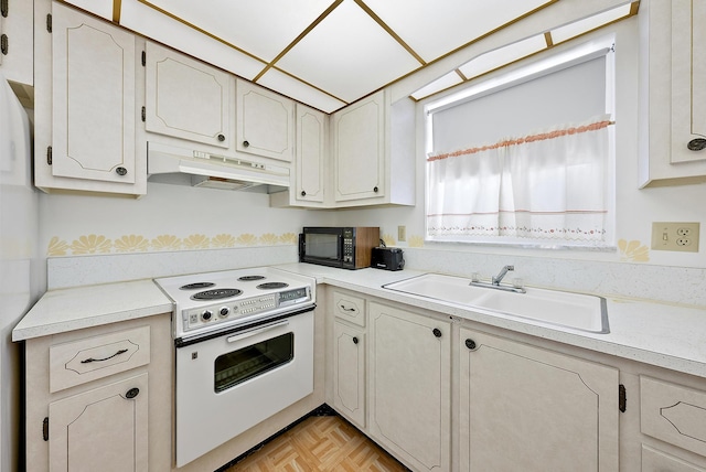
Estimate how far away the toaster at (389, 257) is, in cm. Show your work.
Opposite edges: (370, 260), (404, 260)
True size ~ 24.8 cm
Size in pixels = 404 - 370 = 34 px
Focal length ~ 260 px
Depth = focal length * true size / size in pixels = 260 * 24.8 / 34 = 189.6 cm
